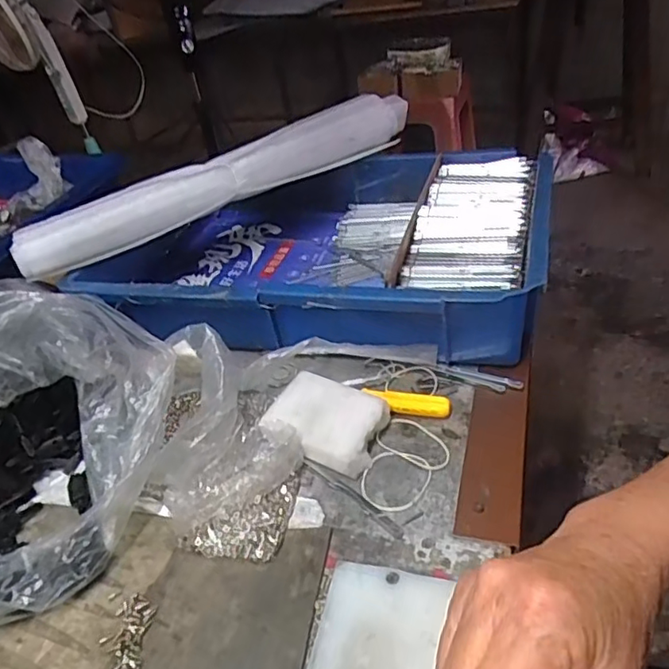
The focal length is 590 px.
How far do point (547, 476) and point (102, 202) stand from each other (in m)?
0.93

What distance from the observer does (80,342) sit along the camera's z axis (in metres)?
0.40

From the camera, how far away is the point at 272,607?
1.124 feet

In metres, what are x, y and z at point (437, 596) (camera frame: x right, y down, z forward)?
(0.057, 0.144, 0.324)

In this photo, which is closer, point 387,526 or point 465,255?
point 387,526

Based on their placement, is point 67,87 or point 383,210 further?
point 67,87

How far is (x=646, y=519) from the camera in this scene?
0.823ft

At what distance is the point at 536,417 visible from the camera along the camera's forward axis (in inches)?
46.97

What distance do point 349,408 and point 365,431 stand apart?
0.02 meters

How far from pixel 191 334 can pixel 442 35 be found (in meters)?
1.47

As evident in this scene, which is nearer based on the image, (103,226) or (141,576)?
(141,576)

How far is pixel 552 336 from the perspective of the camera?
1391 mm

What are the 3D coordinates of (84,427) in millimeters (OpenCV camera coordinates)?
(-180, 67, 424)

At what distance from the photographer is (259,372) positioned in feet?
1.54

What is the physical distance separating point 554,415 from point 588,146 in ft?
3.63

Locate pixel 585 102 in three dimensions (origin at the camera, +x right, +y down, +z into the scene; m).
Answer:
(0.849, -0.782, 1.987)

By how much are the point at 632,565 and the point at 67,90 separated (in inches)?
73.71

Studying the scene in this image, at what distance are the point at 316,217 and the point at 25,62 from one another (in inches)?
51.86

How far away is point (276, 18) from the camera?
1712 millimetres

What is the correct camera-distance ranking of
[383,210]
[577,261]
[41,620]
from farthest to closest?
[577,261], [383,210], [41,620]

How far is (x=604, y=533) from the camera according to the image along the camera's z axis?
246 mm

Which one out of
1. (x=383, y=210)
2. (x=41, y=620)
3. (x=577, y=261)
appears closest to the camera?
(x=41, y=620)

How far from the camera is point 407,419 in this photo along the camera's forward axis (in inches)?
17.39
